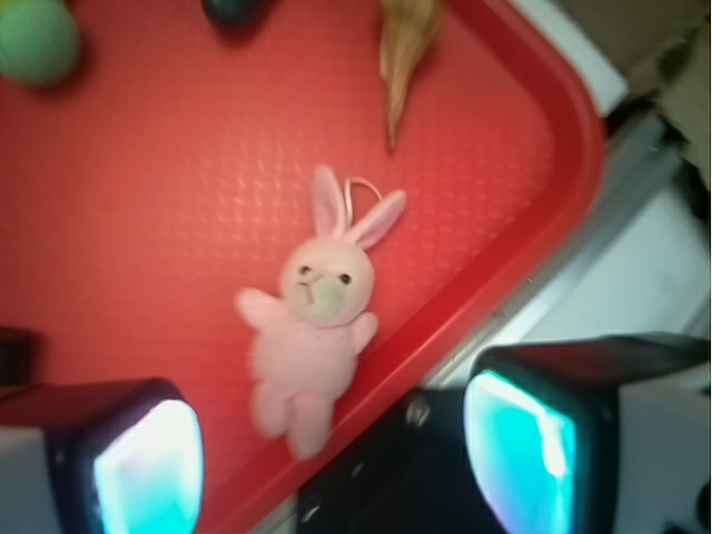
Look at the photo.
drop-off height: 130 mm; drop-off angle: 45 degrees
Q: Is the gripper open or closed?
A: The gripper is open.
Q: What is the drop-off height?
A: The drop-off height is 130 mm.
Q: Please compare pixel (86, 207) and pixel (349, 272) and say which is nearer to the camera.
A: Pixel (349, 272).
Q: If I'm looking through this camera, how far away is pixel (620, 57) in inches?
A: ~7.0 inches.
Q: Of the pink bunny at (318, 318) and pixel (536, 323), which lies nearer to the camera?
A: The pink bunny at (318, 318).
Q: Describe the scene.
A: A pink plush bunny lies on a red textured tray, with two gripper fingers showing at the bottom of the view. A green round object, a small dark object and a tan pointed object are near the top of the tray. Part of a dark and metallic surface is visible beyond the tray's edge.
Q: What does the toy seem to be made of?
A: Soft plush fabric
